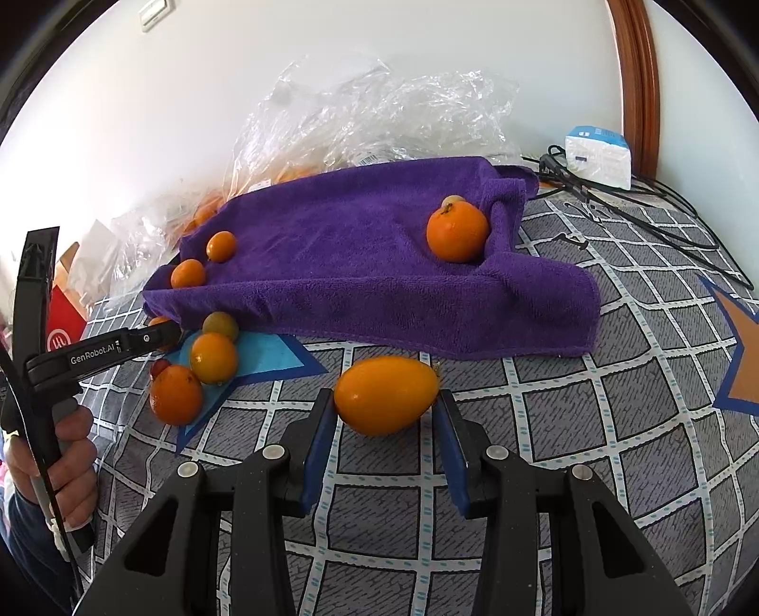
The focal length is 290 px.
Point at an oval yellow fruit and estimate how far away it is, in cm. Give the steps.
Position in the image: (387, 394)
Opposite edges: (334, 404), (440, 385)
Apparent size = sqrt((440 - 334)^2 + (404 - 385)^2) = 108 px
Actual size: about 4.1 cm
Depth = focal length * actual size / apparent size = 290 * 4.1 / 108 = 11.0 cm
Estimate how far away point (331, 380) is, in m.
0.16
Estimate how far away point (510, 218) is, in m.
0.18
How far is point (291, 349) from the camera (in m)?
0.18
